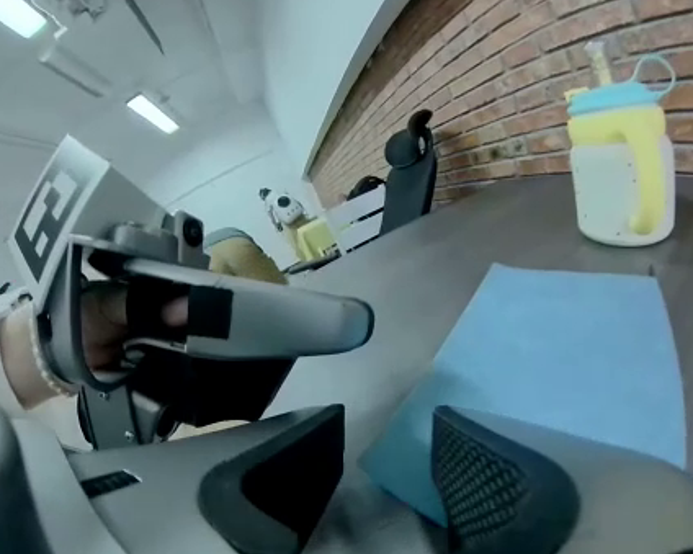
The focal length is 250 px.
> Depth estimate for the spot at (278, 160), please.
3.92 m
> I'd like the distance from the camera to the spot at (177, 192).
3.80 m
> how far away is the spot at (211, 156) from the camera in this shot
3.75 m
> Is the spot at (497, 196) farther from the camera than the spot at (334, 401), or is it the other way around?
the spot at (497, 196)
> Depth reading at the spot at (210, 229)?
4.03 m
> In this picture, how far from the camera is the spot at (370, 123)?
1.32 m
